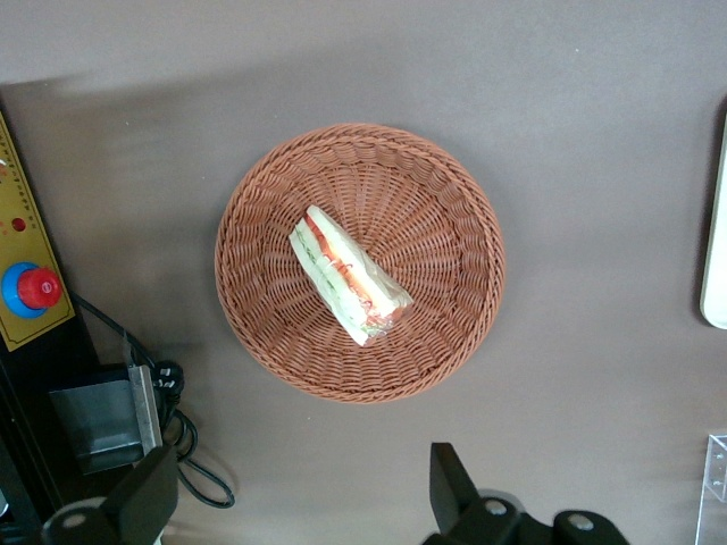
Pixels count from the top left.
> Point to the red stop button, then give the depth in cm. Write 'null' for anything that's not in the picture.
(x=38, y=287), 44.5 cm
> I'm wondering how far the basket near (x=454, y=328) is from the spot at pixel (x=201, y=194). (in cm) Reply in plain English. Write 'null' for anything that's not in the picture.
My estimate is 31.2 cm.
